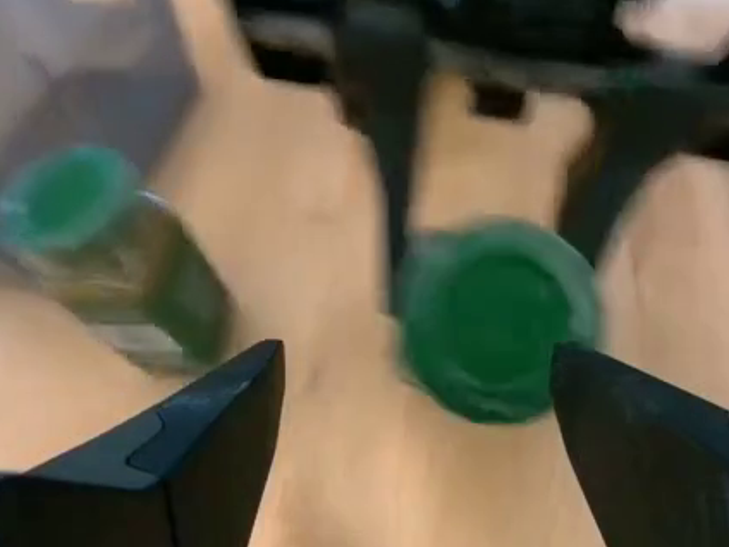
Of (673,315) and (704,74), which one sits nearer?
(704,74)

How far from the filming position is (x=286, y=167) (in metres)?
0.325

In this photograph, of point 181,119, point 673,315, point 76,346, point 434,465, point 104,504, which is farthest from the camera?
point 181,119

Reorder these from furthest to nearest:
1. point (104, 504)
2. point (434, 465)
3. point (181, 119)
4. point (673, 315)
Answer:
point (181, 119)
point (673, 315)
point (434, 465)
point (104, 504)

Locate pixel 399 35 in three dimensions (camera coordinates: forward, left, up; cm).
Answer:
(14.8, -0.9, 6.3)

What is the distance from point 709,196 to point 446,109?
0.486 feet

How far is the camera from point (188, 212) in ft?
1.030

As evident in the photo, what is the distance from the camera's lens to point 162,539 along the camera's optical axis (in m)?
0.061

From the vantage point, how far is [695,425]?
0.070 meters

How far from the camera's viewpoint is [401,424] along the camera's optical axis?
9.29 inches

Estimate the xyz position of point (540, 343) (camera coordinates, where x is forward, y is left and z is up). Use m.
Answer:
(0.144, -0.045, -0.018)

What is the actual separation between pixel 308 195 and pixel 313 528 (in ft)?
0.565

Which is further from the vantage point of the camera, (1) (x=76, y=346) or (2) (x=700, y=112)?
(1) (x=76, y=346)

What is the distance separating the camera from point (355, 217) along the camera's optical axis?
0.299m

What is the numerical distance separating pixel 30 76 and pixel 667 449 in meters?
0.447

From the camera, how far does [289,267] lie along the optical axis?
0.286m

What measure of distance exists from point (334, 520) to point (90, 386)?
0.133 metres

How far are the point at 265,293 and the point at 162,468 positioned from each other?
0.722 ft

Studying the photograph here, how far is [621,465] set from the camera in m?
0.080

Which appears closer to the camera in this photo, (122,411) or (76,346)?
(122,411)

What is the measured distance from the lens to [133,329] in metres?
0.211

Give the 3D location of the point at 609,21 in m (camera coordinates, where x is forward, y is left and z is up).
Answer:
(0.157, -0.069, 0.071)

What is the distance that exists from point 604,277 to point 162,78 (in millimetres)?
268
